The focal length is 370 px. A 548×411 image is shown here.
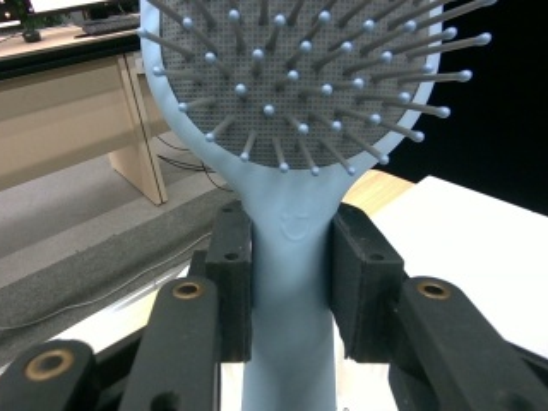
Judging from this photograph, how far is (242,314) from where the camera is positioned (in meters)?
0.077

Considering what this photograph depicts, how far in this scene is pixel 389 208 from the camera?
0.477 m

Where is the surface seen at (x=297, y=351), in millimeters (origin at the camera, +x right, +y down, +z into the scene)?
(5, 35, 90)

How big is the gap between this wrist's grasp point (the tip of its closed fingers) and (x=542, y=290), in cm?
35.3

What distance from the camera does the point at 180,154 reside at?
216.7 centimetres

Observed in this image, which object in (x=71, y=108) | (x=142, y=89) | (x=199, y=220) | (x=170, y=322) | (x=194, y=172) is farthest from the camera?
(x=194, y=172)

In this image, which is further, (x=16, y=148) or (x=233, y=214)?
(x=16, y=148)

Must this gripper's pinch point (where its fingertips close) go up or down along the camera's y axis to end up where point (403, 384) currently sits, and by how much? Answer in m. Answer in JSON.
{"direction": "down", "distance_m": 0.027}

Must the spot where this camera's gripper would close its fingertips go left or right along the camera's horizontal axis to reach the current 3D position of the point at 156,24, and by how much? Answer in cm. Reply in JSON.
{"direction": "left", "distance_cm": 3.0}

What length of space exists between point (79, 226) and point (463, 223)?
1607mm

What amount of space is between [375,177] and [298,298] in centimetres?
52.3

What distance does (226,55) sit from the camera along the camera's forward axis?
7.8 centimetres

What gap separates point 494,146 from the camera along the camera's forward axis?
2.184 feet

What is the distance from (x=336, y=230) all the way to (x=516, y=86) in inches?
26.24

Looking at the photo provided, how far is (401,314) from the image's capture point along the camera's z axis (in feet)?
0.233

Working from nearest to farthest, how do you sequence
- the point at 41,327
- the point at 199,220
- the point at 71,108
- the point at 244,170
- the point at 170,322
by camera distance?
the point at 170,322 < the point at 244,170 < the point at 41,327 < the point at 71,108 < the point at 199,220

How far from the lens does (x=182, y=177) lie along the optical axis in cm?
195.5

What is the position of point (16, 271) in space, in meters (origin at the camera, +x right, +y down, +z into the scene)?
(-1.001, 0.256, 1.388)

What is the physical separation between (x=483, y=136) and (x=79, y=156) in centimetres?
137.7

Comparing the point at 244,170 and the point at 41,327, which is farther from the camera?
the point at 41,327

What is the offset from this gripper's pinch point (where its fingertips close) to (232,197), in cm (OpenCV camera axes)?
(-20.8, -4.5, 167.2)

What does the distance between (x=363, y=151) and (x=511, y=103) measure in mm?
670

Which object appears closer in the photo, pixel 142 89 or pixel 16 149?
pixel 16 149

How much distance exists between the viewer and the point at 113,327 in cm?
36.5

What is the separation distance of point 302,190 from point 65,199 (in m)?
2.023

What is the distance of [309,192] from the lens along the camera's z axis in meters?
0.087

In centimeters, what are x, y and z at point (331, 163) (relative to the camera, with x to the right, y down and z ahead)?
(1.3, -0.9, 8.5)
